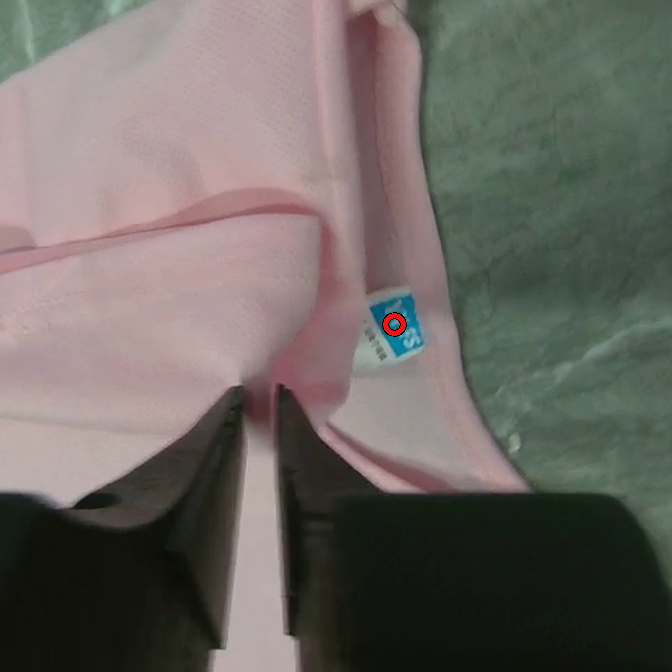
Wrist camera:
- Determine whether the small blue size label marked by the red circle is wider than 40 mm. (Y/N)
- N
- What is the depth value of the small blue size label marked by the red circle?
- 176 mm
